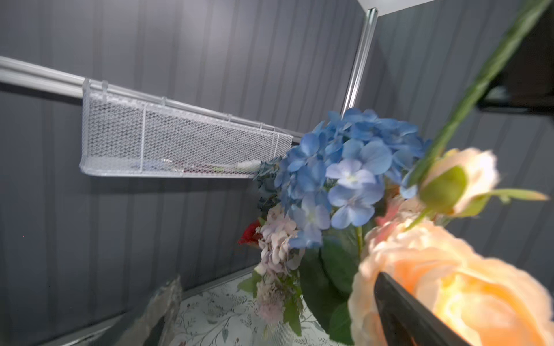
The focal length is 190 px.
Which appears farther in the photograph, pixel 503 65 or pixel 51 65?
pixel 51 65

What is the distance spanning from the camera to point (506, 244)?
501mm

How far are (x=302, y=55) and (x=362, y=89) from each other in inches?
12.70

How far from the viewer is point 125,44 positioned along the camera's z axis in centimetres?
32.3

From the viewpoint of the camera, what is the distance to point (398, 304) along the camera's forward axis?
0.08 metres

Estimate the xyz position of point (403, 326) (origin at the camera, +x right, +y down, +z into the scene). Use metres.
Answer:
(0.048, 0.055, 0.074)

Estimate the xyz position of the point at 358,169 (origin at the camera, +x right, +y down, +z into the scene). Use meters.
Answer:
(0.070, -0.003, 0.165)

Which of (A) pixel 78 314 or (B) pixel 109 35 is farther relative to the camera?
(A) pixel 78 314

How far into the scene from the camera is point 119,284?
43.9cm

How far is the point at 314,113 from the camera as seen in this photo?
0.68m

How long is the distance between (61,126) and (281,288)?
0.42 metres

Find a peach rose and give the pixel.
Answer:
[449, 285]

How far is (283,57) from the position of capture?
532mm

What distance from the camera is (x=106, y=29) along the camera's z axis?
0.30 meters

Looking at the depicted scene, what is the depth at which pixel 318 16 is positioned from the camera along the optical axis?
0.58 m

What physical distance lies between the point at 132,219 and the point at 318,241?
42.8 centimetres

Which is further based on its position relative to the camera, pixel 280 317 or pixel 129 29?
pixel 129 29

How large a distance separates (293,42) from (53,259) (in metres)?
0.70
